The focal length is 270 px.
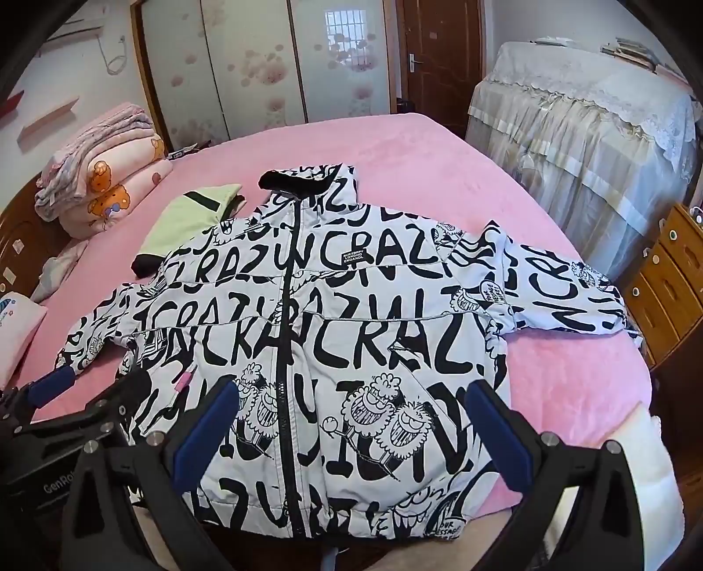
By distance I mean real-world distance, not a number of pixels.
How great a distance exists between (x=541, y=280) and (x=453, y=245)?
0.575 feet

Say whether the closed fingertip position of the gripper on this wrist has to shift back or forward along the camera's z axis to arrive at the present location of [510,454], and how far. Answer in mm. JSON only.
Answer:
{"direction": "back", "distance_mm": 59}

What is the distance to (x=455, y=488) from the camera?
22.2cm

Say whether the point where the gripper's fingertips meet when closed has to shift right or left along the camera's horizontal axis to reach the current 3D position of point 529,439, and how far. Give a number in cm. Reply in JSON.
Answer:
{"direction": "right", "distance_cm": 5.7}

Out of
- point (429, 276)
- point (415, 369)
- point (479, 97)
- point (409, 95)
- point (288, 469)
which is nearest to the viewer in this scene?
point (288, 469)

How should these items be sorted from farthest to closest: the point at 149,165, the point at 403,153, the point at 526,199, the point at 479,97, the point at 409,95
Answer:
1. the point at 409,95
2. the point at 479,97
3. the point at 149,165
4. the point at 403,153
5. the point at 526,199

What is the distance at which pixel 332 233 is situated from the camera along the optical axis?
0.524m

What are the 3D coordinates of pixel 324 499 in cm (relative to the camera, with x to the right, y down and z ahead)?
(-3.0, 21.1, 23.0)

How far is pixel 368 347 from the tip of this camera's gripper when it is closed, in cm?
21.3

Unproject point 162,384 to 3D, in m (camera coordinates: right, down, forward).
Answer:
(-0.287, 0.125, 0.318)

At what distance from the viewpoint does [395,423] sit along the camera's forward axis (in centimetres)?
27.3

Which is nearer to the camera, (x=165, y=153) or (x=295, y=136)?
(x=295, y=136)

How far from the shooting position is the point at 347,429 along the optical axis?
27.0 cm

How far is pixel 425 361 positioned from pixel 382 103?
7.305ft

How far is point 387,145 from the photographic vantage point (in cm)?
87.9

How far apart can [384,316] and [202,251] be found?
1.362 ft

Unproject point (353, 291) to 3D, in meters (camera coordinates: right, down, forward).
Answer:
(0.000, -0.017, 0.423)

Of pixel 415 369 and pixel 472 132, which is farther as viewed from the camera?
pixel 472 132

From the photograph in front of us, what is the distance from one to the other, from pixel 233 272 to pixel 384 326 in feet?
0.993

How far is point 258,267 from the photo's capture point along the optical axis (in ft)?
1.570

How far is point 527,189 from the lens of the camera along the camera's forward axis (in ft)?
3.438

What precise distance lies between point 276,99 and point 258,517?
8.000 feet

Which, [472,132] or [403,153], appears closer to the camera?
[403,153]

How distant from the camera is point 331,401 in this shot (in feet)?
0.950

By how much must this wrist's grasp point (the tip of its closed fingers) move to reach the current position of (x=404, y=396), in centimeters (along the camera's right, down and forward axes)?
(5.8, 7.2, 16.3)

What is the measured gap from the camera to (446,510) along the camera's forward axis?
212 mm

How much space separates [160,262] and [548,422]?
79.6cm
